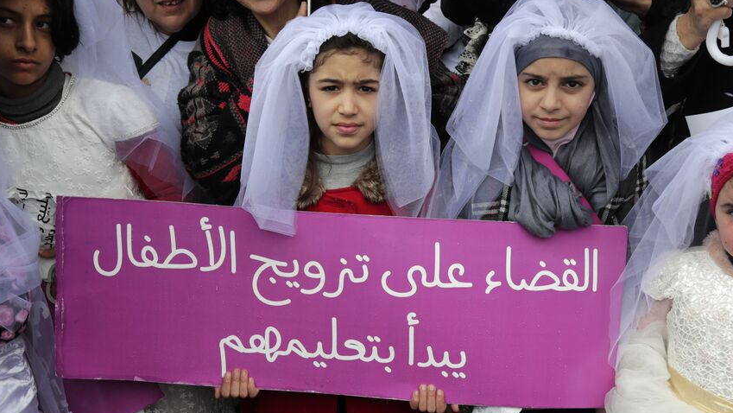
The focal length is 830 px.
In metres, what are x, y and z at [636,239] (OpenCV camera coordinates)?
(0.83, 0.10, 2.58)

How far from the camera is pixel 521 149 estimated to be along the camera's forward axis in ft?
8.55

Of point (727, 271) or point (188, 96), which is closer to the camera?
point (727, 271)

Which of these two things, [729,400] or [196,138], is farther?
[196,138]

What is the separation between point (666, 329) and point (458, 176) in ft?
2.51

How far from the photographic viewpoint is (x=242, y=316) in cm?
256

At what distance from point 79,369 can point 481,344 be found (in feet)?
4.10

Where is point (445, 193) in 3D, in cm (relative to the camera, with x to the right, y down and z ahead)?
(25, -4, 267)

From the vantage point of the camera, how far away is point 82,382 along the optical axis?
104 inches

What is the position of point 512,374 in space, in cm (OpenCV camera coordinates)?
(44, 50, 252)

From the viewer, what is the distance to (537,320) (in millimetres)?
2500

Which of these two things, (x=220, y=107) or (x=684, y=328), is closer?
(x=684, y=328)

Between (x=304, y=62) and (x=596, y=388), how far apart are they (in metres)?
1.31

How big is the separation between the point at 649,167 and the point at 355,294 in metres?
0.99

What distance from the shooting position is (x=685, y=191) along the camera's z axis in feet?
7.95

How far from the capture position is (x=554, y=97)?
2.51 metres

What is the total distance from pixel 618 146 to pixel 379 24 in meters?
0.83

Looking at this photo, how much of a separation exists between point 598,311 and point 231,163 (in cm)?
128

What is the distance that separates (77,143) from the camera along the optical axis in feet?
8.78

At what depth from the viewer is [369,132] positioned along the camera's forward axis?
8.50ft

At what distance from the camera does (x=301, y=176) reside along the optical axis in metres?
2.56
